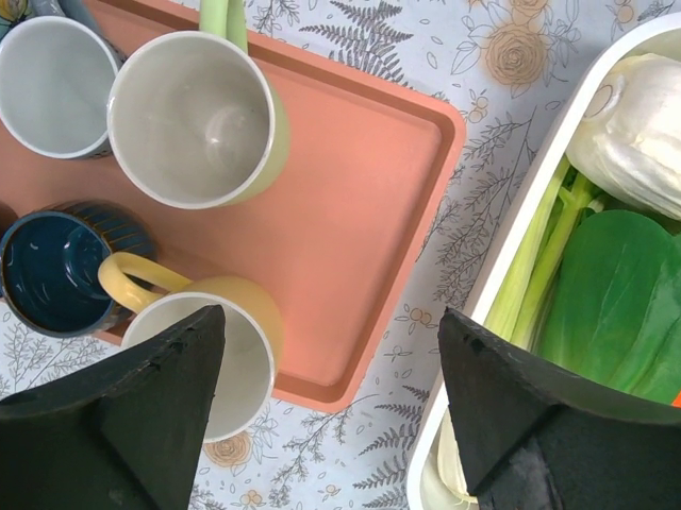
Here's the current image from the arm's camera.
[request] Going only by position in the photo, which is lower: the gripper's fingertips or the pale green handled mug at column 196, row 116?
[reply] The gripper's fingertips.
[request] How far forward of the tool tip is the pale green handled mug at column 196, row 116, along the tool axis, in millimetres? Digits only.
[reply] 176
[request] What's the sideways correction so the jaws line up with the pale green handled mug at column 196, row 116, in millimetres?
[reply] left 87
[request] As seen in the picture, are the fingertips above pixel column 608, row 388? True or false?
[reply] True.
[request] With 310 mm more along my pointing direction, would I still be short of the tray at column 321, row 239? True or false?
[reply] False.
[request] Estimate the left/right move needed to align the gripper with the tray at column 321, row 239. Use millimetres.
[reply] left 8
